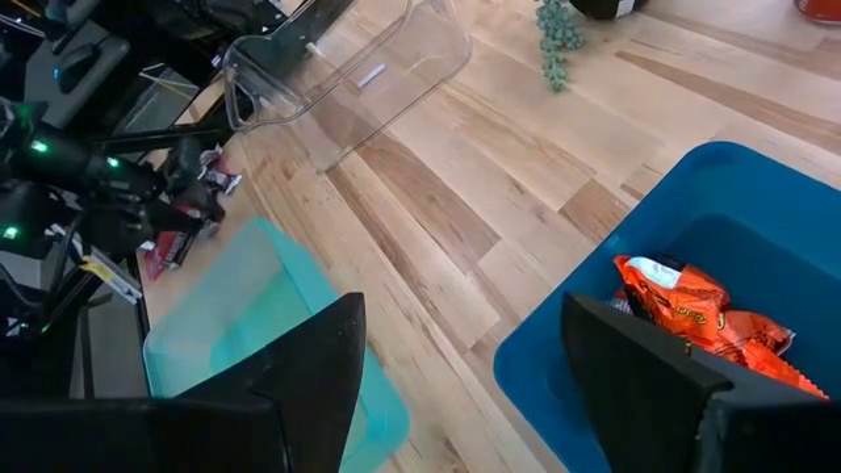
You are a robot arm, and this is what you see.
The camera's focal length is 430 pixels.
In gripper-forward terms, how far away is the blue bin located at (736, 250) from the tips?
About 151 millimetres
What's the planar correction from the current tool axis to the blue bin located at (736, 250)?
183 millimetres right; 46 millimetres down
